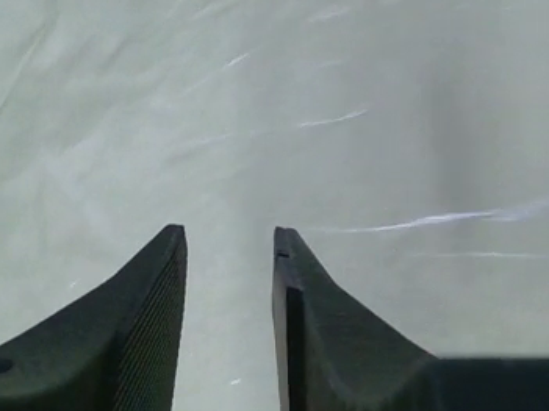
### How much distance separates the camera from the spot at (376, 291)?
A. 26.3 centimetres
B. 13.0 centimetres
A. 26.3 centimetres

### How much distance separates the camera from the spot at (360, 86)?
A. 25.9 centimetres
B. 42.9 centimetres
A. 25.9 centimetres

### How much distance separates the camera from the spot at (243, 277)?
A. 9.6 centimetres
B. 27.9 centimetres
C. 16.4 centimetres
B. 27.9 centimetres

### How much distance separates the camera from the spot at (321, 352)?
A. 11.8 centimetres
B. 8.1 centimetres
B. 8.1 centimetres

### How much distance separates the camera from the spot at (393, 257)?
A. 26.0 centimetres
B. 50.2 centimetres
A. 26.0 centimetres

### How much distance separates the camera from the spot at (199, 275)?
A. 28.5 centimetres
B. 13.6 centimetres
A. 28.5 centimetres

